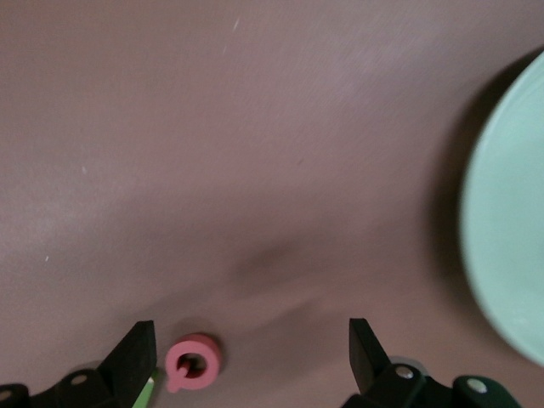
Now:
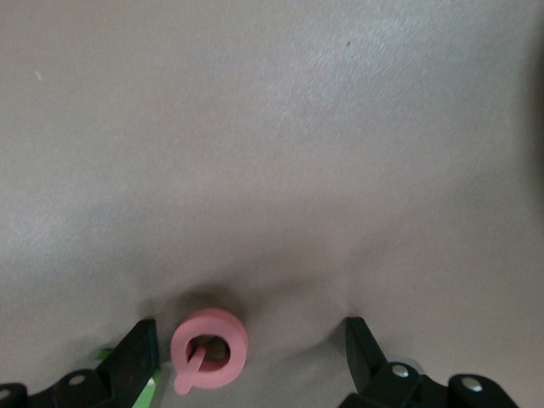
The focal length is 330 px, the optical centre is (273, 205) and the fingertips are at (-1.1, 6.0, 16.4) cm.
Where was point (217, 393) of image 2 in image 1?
[198, 392]
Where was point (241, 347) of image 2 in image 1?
[216, 362]
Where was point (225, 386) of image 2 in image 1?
[204, 388]
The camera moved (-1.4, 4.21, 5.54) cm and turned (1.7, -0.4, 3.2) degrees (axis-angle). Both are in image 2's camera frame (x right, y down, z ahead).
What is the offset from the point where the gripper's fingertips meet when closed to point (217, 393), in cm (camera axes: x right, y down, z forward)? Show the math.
Match in image 1: (198, 392)
Lens distortion: small, but the point shifts too little to triangulate reliably
Estimated depth ≈ 14.8 cm
Right of the camera = (x - centre x) * depth / focal length = (217 - 273) * 14.8 / 330 = -2.5 cm
Down from the camera = (y - centre y) * depth / focal length = (393 - 205) * 14.8 / 330 = 8.4 cm
From the fingertips = (right, down, depth) - fingertips = (-2.5, 8.4, 14.8) - (-1.1, 6.0, 16.4) = (-1.4, 2.4, -1.6) cm
Would closing now pinch that exact spot? no
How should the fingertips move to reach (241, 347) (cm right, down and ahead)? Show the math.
Match in image 1: (216, 362)
Lens distortion: small
With the camera's turn undone = (216, 362) rotated by (-1.7, 0.4, -3.2) degrees = (227, 377)
Disparity in y = 377 - 347 = 30 px
Pixels from centre = 377 - 205 = 172 px
Depth = (focal length * move down - pixels from centre * move ahead) / disparity = (330 * 4.21 - 172 * 5.54) / 30 = (1389.3 - 952.88) / 30 = 436.42 / 30 = 14.5 cm
Right of the camera = (x - centre x) * depth / focal length = (241 - 273) * 14.5 / 330 = -1.4 cm
Down from the camera = (y - centre y) * depth / focal length = (347 - 205) * 14.5 / 330 = 6.2 cm
From the fingertips = (right, down, depth) - fingertips = (-1.4, 6.2, 14.5) - (-1.1, 6.0, 16.4) = (-0.3, 0.2, -1.9) cm
Would closing now pinch that exact spot? yes
